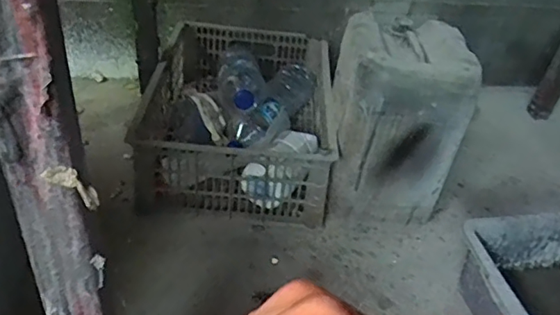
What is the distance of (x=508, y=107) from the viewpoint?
127.4 cm

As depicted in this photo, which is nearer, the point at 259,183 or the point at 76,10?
the point at 259,183

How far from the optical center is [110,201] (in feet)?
2.824

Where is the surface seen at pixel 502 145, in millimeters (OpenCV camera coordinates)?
(470, -26, 1131)

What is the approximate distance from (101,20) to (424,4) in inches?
27.53

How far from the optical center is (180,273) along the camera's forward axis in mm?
793

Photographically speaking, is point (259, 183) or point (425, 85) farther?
point (259, 183)

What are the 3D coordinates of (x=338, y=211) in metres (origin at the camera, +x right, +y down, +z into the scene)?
(0.097, 0.089, 0.888)

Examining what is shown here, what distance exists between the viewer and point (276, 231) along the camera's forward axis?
86.8cm

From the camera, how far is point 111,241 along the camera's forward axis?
0.814 m

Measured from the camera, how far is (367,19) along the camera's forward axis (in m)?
0.839

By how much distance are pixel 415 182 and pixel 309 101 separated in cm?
39.1

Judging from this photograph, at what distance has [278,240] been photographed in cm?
85.4

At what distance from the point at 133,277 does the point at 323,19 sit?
693mm

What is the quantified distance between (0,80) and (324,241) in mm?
659

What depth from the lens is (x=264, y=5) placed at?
113.4cm

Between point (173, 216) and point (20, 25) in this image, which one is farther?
point (173, 216)

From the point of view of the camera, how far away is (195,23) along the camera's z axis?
1125 millimetres

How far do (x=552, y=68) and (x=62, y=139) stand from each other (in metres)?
1.265

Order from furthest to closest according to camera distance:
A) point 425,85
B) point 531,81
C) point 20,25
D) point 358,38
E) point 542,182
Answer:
point 531,81 → point 542,182 → point 358,38 → point 425,85 → point 20,25

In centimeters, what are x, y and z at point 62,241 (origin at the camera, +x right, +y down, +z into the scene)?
(-13.6, 5.2, 33.4)

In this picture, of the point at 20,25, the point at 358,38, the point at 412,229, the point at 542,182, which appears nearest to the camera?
the point at 20,25

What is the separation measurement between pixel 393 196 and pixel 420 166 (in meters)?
0.066
